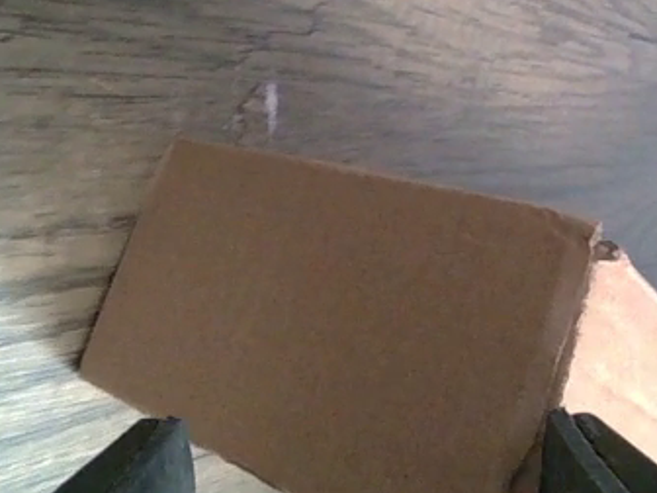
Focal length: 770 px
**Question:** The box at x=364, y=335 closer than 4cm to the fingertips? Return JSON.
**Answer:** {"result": true}

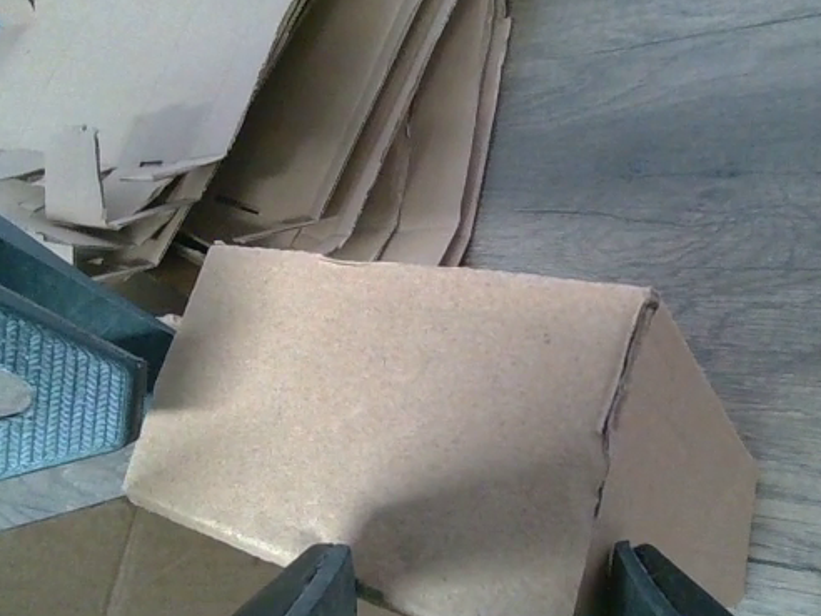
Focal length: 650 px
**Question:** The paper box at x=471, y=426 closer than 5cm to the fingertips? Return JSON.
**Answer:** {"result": true}

